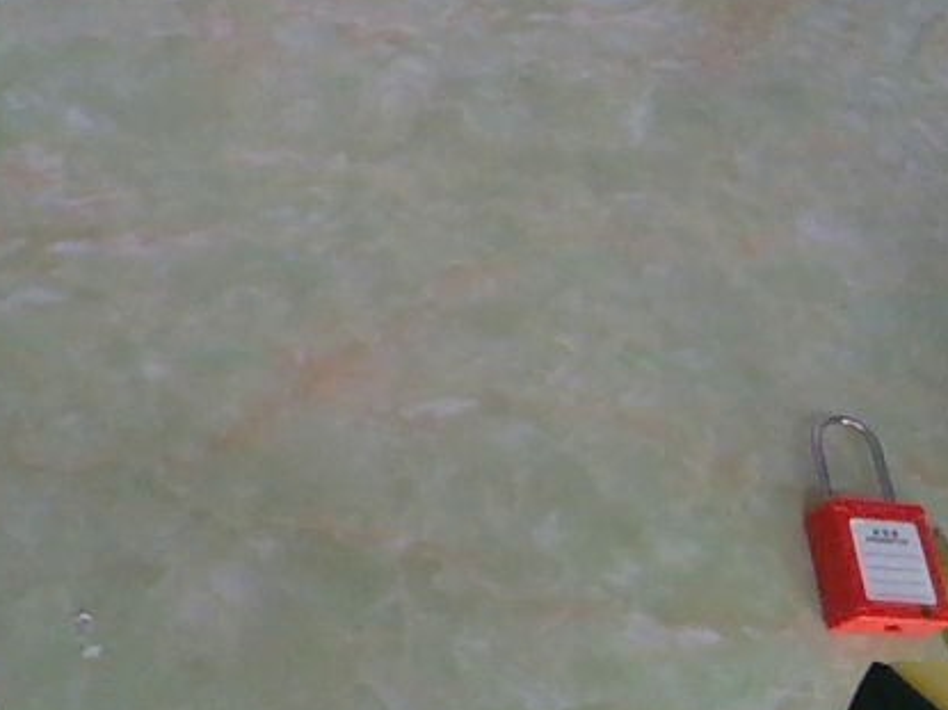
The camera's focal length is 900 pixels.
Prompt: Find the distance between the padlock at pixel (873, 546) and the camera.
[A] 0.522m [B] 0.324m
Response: B

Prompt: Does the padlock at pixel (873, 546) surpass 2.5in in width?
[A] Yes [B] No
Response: B

